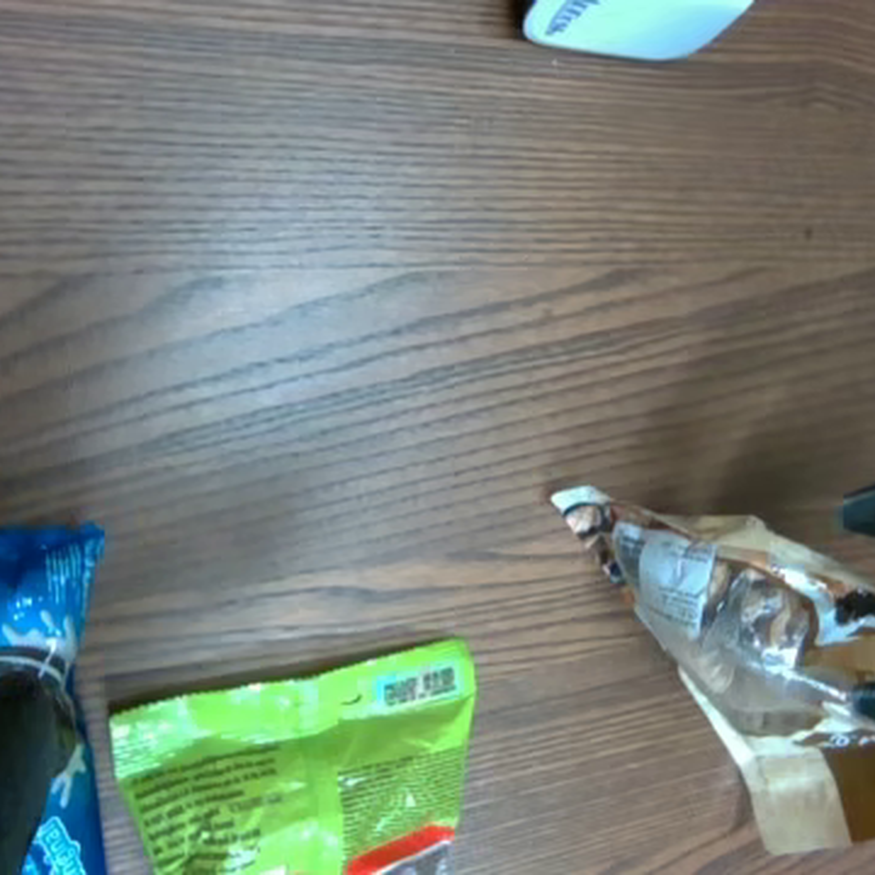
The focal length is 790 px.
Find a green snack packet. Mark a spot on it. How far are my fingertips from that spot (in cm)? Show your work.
Where the fingertips would meet: at (449, 719), depth ≈ 9.5 cm
Green snack packet: at (290, 776), depth ≈ 30.2 cm
Forward = object depth − fingertip depth = 30.2 − 9.5 = 20.7 cm
Right of the fingertips ≈ -6.3 cm
Down from the fingertips ≈ 9.5 cm
Distance = √(forward² + right² + down²) = √(20.7² + (-6.3)² + 9.5²) = 23.6 cm
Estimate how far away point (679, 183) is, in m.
0.369
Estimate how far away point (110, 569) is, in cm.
29.0
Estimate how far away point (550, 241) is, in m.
0.347
